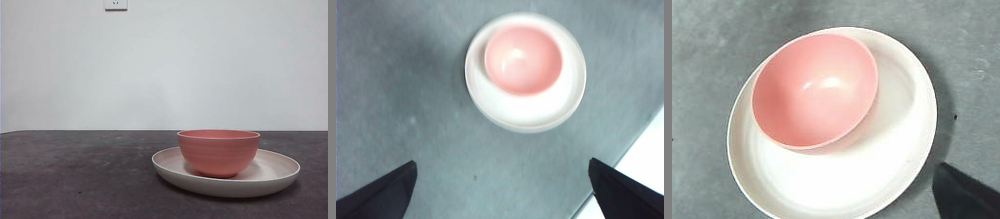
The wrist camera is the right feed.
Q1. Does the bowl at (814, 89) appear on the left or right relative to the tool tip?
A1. Right!

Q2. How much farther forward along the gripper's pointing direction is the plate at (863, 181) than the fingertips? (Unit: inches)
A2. 8.2 in or so.

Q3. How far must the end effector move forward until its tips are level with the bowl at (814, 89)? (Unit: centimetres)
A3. Looks like 30.6 cm.

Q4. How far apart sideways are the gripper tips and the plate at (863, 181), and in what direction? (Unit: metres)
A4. Roughly 0.076 m right.

